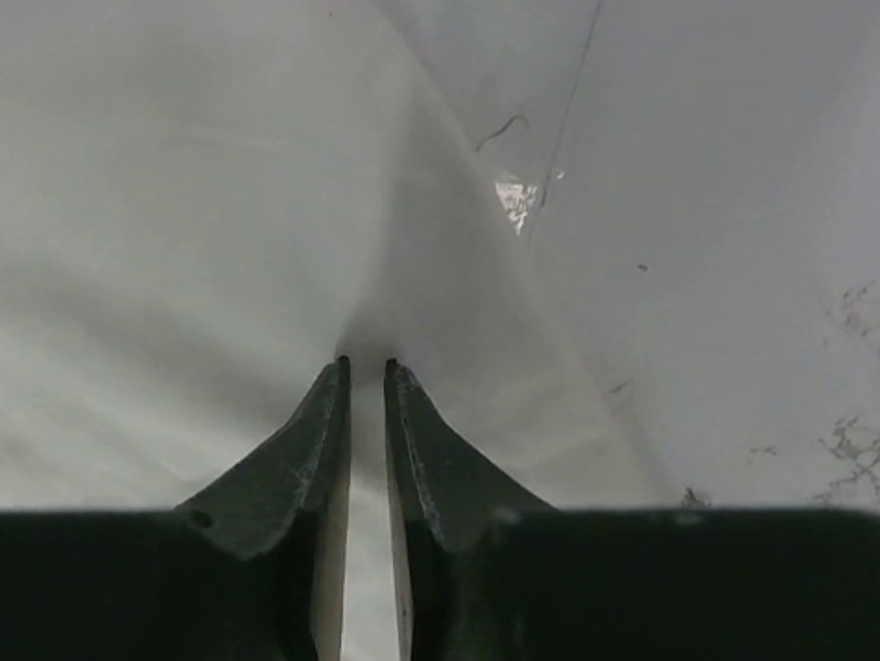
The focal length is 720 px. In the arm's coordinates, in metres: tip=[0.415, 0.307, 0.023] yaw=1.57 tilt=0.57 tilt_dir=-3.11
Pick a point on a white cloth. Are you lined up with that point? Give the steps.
White cloth: at (124, 168)
Where the gripper would land: (368, 369)
Error right in the image ≈ -0.047 m
Error up in the image ≈ 0.044 m
Image right, in the arm's axes = (cos(yaw), sin(yaw)) = (cos(1.57), sin(1.57)) = (0.001, 1.000)
Image up, in the arm's axes = (-sin(yaw), cos(yaw)) = (-1.000, 0.001)
Move = error right · image right + error up · image up = -0.047 · (0.001, 1.000) + 0.044 · (-1.000, 0.001) = (-0.044, -0.047) m
Goal = tip + move = (0.415, 0.307) + (-0.044, -0.047) = (0.371, 0.260) m
Length of the move = √((-0.044)² + (-0.047)²) = 0.064 m
Lined up (within 0.02 m)? 0.064 ≥ 0.02, so no
